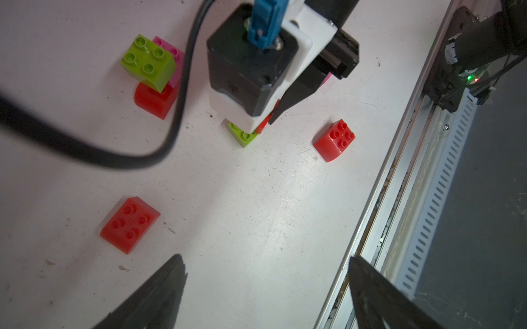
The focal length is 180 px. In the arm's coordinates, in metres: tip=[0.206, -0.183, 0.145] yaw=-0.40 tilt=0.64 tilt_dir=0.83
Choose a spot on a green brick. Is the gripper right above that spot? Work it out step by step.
Green brick: at (149, 63)
Spot straight below the gripper: (237, 221)
Offset right in the image ≈ -0.085 m
Offset up in the image ≈ 0.139 m
Image right, in the arm's axes = (cos(yaw), sin(yaw)) = (cos(-0.40), sin(-0.40)) = (0.921, -0.389)
Image up, in the arm's axes = (-sin(yaw), cos(yaw)) = (0.389, 0.921)
Move = offset right * image right + offset up * image up = -0.085 * (0.921, -0.389) + 0.139 * (0.389, 0.921) = (-0.024, 0.161) m
Target = tip + move = (0.206, -0.183) + (-0.024, 0.161) = (0.182, -0.022) m
Length of the move = sqrt((-0.024)^2 + 0.161^2) = 0.163 m
Lined up (within 0.02 m)? 0.163 >= 0.02, so no
